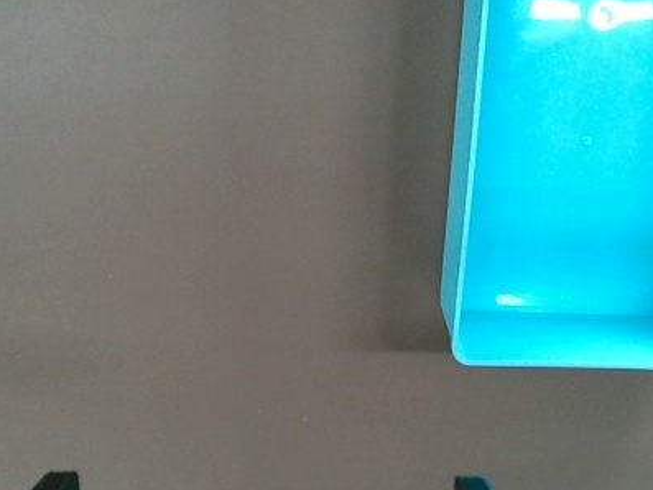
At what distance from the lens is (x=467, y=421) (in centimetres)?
59.2

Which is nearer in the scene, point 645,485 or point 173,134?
point 173,134

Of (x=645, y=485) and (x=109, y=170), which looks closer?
(x=109, y=170)

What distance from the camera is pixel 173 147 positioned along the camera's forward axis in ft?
1.744

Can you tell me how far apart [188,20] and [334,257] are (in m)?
0.228

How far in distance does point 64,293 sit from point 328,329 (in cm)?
23.6

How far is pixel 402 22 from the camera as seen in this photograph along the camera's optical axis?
0.513 m

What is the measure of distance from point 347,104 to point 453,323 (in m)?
0.197

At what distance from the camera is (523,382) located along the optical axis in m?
0.583

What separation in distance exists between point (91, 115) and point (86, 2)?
0.291 feet

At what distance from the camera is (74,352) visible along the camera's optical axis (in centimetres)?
57.1

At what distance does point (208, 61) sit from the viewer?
517mm

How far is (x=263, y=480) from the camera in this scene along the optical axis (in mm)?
603

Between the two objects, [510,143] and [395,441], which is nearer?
[510,143]

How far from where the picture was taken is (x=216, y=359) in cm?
57.4

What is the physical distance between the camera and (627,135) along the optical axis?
534 mm

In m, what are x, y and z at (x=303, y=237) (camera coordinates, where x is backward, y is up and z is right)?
(-0.550, 0.006, -0.020)

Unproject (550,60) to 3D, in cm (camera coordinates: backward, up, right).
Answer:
(-52.0, 15.0, 18.1)

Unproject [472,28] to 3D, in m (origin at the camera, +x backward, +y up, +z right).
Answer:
(-0.463, 0.156, 0.105)

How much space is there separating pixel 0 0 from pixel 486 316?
47.7 cm

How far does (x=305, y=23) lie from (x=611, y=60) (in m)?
0.249
